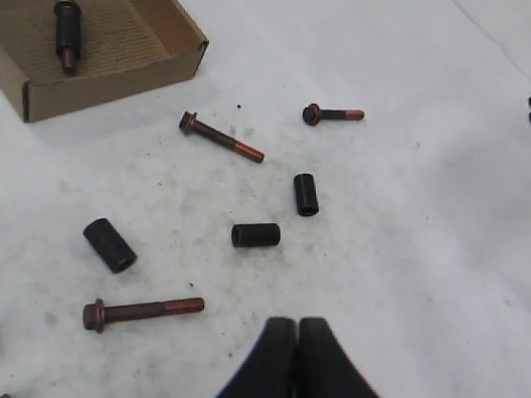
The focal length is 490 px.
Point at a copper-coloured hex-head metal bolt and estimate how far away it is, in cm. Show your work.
Pixel: (189, 125)
Opposite edges: (181, 119), (257, 150)
Size in the image = √((257 - 181)² + (150 - 119)²) = 82 px
Real size ≈ 6.7 cm
Distance = focal length × real size / size in the image = 490 × 6.7 / 82 = 40.0 cm
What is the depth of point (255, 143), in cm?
43.7
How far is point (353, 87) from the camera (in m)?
0.537
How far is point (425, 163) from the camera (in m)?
0.520
